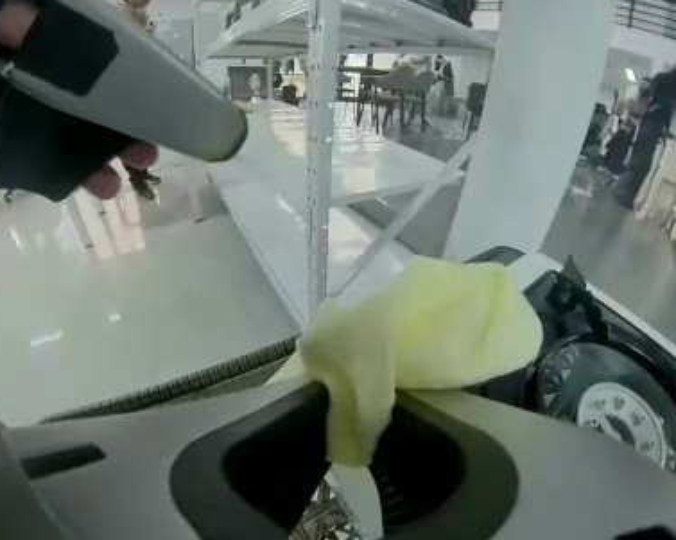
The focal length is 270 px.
What's farther from the viewpoint: point 420,176 or point 334,426?
point 420,176
What's the distance to point 173,287 from the camera position, in centimetres? Digits only.
118.8
Point 149,302 and point 176,363: which is further from the camera?
point 149,302
